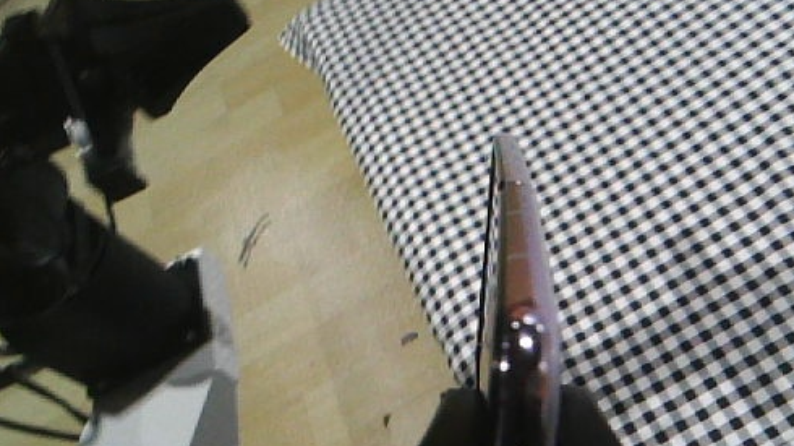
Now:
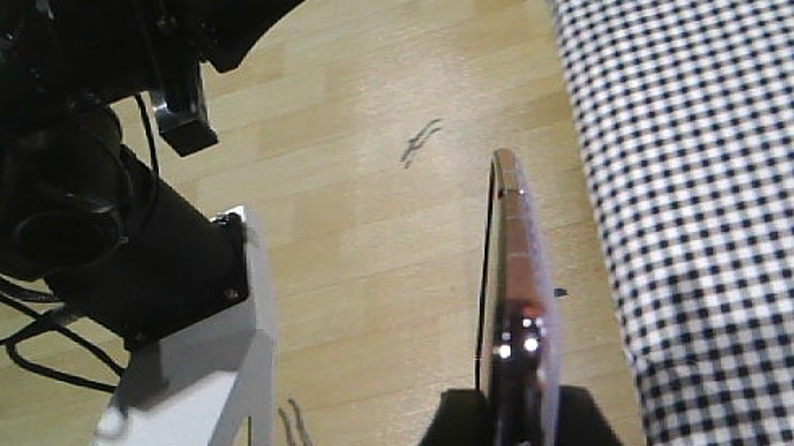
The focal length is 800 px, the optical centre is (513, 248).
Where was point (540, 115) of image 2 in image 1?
[361, 186]
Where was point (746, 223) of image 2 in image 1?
hidden
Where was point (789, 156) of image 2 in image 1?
[532, 145]
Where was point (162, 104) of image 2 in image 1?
moved
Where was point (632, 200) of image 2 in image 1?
[414, 215]
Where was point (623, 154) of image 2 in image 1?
[399, 180]
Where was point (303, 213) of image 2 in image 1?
hidden
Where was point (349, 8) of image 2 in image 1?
[162, 136]
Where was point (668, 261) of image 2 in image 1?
[452, 256]
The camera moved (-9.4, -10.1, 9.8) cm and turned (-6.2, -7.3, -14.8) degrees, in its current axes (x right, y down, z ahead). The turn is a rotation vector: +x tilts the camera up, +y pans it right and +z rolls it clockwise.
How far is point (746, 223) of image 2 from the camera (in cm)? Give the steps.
Same point in image 1: hidden, so can't triangulate
Estimated depth ≈ 76.9 cm
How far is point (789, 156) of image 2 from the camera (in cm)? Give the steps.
Same point in image 1: (532, 145)
Lens distortion: small
Corrected for the turn = (532, 145) rotated by (6.2, 7.3, 14.8) degrees = (673, 76)
Parallax in x = 673 − 789 = -116 px
Pixels from centre = 673 − 513 = 160 px
Depth = (focal length × move right − pixels from centre × move ahead) / parallax = (800 × (-9.4) − 160 × 9.8) / (-116) = (-7520 − 1568) / (-116) = -9088 / (-116) = 78.3 cm
